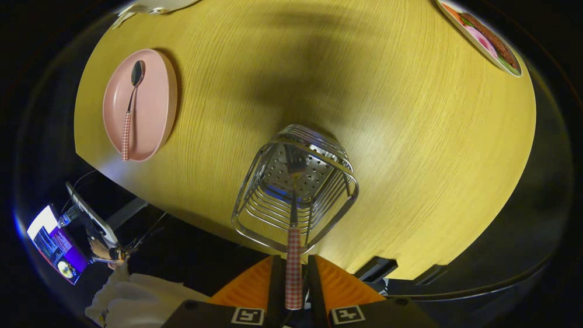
- spatial distance pixel column 401, row 195 to the yellow wooden table at pixel column 383, row 112: 12.6 centimeters
- pixel column 357, row 180 depth: 22.5 centimeters
- pixel column 130, row 183 distance from pixel column 409, row 137: 51.2 centimeters
- depth at the yellow wooden table at pixel column 383, row 112: 18.9 centimeters
- pixel column 223, row 66 to pixel column 170, row 102 straight line: 8.5 centimeters
